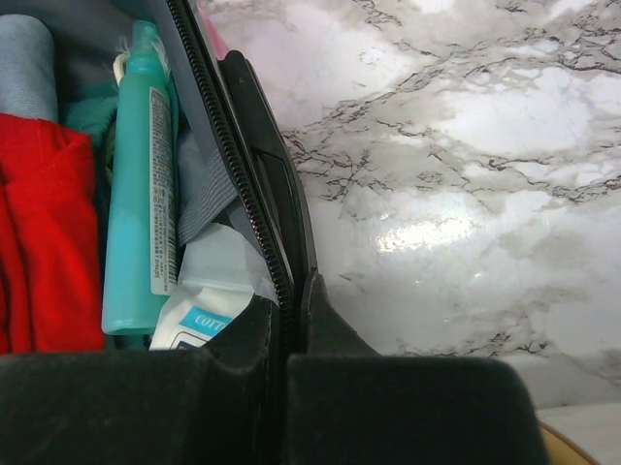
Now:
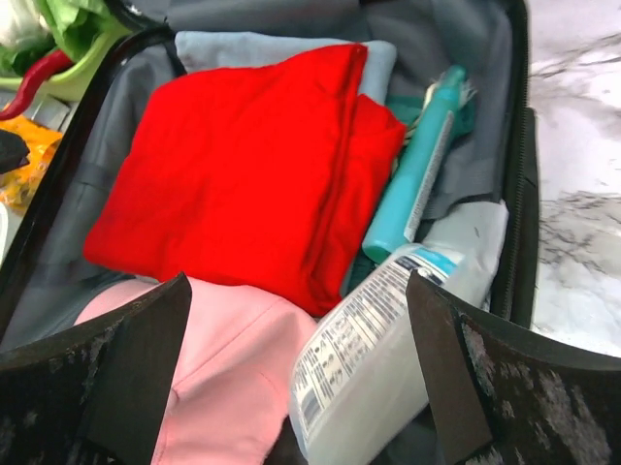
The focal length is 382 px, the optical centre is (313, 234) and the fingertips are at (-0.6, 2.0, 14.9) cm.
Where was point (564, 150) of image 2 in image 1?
[312, 56]
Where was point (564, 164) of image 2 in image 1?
[316, 73]
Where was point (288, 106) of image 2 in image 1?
out of view
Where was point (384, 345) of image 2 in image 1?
out of view
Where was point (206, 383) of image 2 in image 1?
out of view
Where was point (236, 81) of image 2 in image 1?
out of view
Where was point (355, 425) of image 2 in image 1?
out of view
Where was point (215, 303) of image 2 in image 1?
out of view
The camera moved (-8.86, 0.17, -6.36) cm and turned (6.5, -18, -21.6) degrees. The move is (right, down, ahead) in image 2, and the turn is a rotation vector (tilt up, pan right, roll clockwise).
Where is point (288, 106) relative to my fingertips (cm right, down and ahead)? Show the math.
Same point in image 1: out of view, so can't triangulate
Depth ≈ 29.3 cm
Right of the camera = (x - centre x) * depth / focal length = (288 - 313) * 29.3 / 382 = -1.9 cm
Down from the camera = (y - centre y) * depth / focal length = (106 - 234) * 29.3 / 382 = -9.8 cm
From the fingertips = (right, down, depth) - fingertips = (-1.9, -9.8, 29.3) - (-0.6, 2.0, 14.9) = (-1.3, -11.8, 14.4) cm
Would the fingertips close on that exact spot? no
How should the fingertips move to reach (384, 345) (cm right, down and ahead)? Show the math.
Same point in image 1: out of view, so can't triangulate
Depth ≈ 17.8 cm
Right of the camera = (x - centre x) * depth / focal length = (384 - 313) * 17.8 / 382 = 3.3 cm
Down from the camera = (y - centre y) * depth / focal length = (345 - 234) * 17.8 / 382 = 5.2 cm
From the fingertips = (right, down, depth) - fingertips = (3.3, 5.2, 17.8) - (-0.6, 2.0, 14.9) = (3.9, 3.2, 2.9) cm
Would the fingertips close on that exact spot? no
